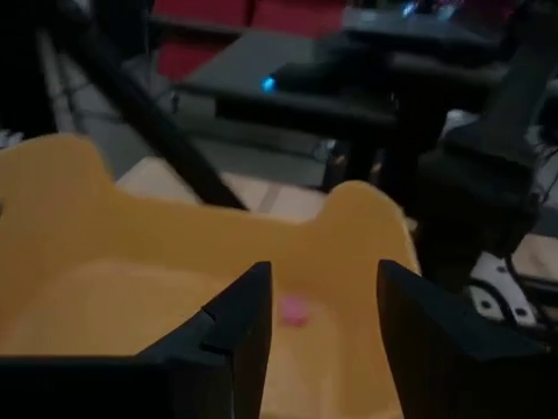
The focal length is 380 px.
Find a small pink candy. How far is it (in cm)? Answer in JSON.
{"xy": [293, 306], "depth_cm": 31.4}
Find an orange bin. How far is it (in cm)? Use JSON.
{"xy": [97, 260], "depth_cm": 32.0}
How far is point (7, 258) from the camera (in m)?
0.254
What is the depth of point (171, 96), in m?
2.386
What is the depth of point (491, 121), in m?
0.287
